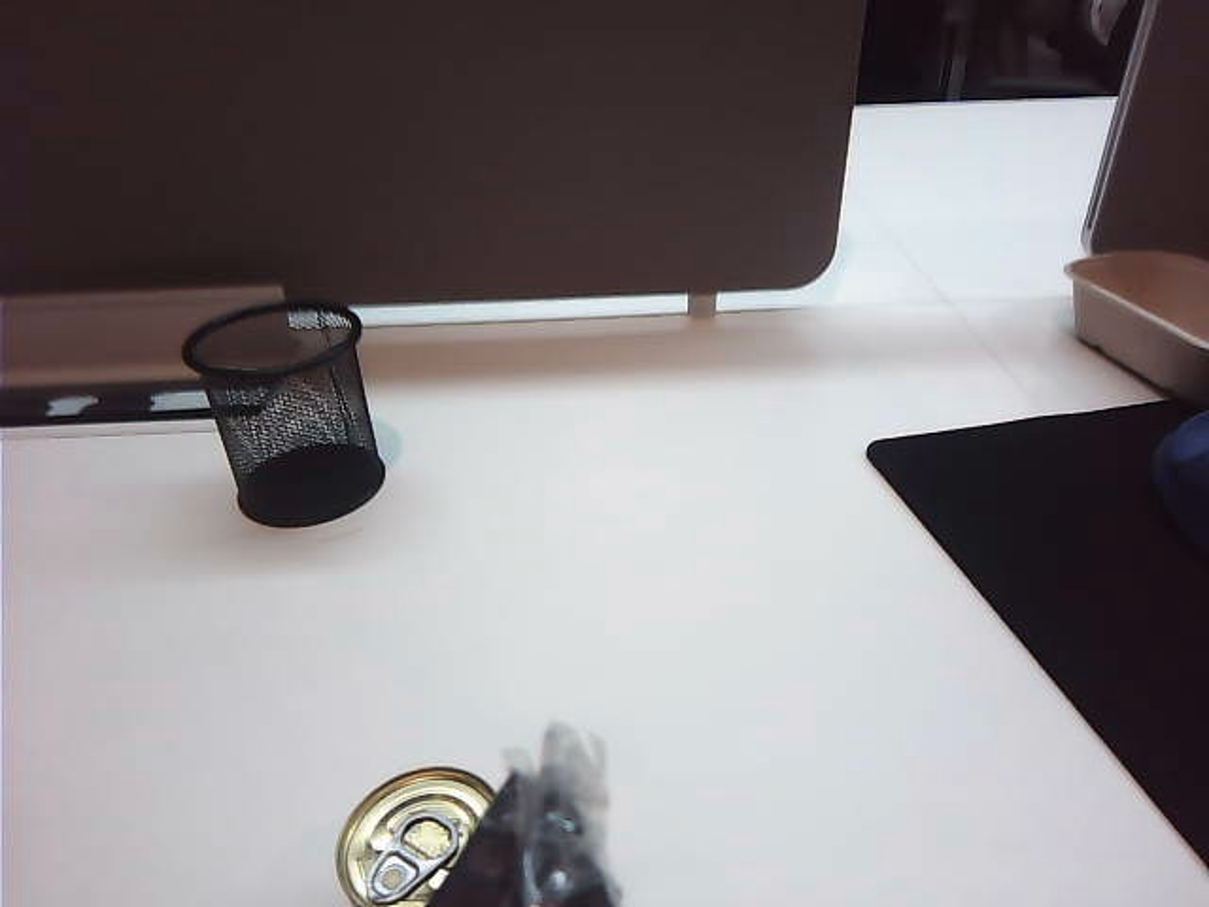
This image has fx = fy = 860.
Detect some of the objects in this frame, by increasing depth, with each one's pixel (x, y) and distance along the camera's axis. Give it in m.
gold tin can: [401, 841]; 0.278 m
black mesh pen holder: [282, 382]; 0.439 m
black mat: [1058, 522]; 0.460 m
beige tray: [1147, 312]; 0.562 m

